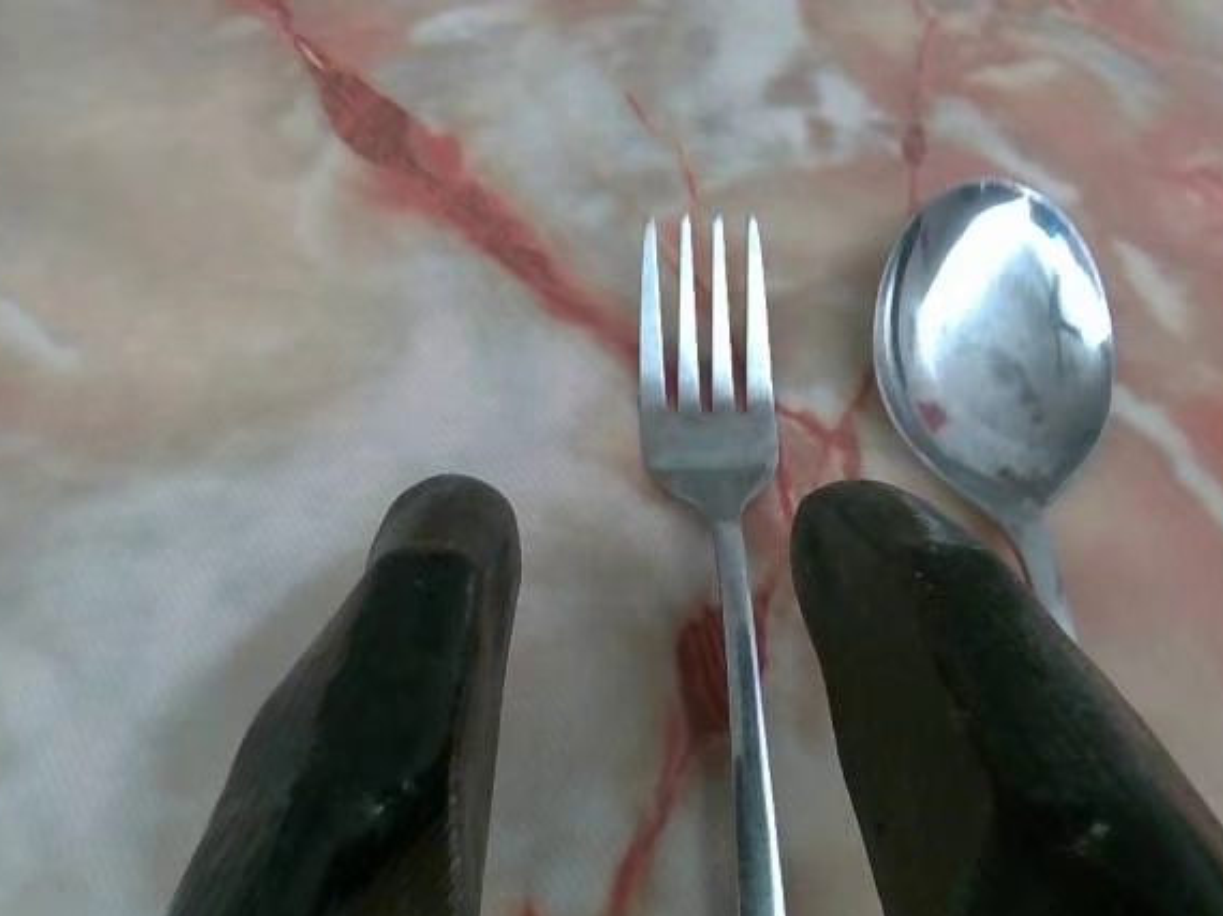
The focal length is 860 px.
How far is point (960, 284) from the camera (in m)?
0.14
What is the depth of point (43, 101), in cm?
19.9
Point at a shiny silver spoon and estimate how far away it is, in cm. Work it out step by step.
Pixel: (994, 344)
Edges: (878, 380), (1105, 417)
Size in pixels = √((1105 − 878)² + (417 − 380)²) = 230 px
Actual size ≈ 3.6 cm
Distance = focal length × actual size / size in pixels = 860 × 3.6 / 230 = 13.5 cm
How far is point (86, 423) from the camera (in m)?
0.15
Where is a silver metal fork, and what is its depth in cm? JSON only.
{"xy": [721, 537], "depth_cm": 13.5}
